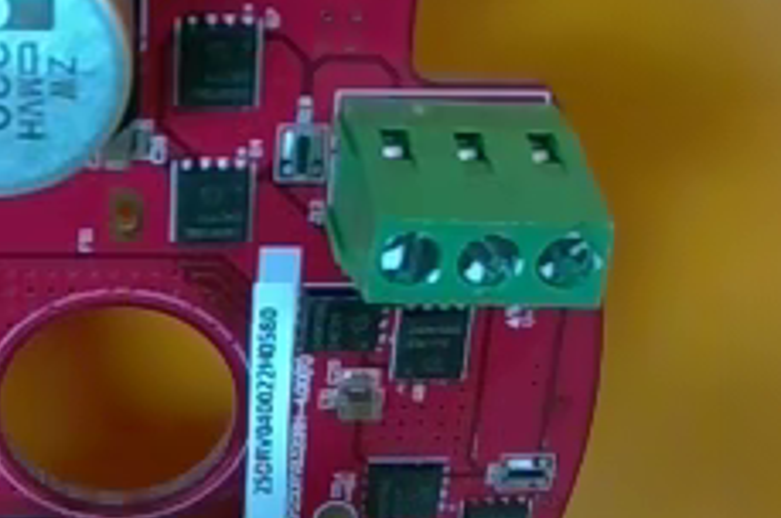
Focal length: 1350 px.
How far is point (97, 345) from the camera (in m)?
0.12
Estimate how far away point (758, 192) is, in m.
0.12
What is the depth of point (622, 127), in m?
0.11
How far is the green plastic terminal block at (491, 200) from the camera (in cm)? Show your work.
True size ~ 1.9 cm
Edges: (329, 196), (605, 204)
Size in pixels = sqrt((605 - 329)**2 + (204 - 196)**2) = 276 px
Depth = focal length * true size / size in pixels = 1350 * 1.9 / 276 = 9.3 cm
